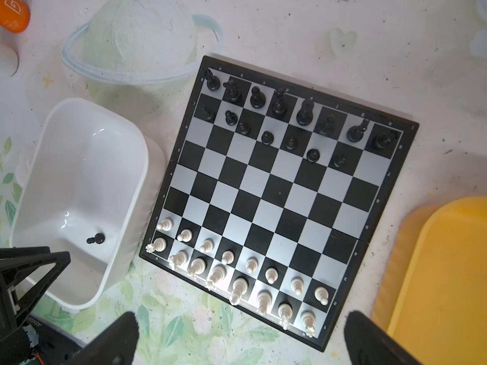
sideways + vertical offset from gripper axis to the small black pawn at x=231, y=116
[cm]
0.9 left, then 5.5 up
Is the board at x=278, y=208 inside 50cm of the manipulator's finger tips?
yes
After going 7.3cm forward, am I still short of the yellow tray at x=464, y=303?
yes
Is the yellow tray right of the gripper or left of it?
right
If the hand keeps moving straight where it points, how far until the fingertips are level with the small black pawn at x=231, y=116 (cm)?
22.6
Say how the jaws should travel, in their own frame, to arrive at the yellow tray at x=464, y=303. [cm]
26.5 right, then 12.6 down, then 11.0 forward
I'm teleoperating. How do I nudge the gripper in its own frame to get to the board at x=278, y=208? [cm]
5.0 right, then 4.5 down, then 18.2 forward
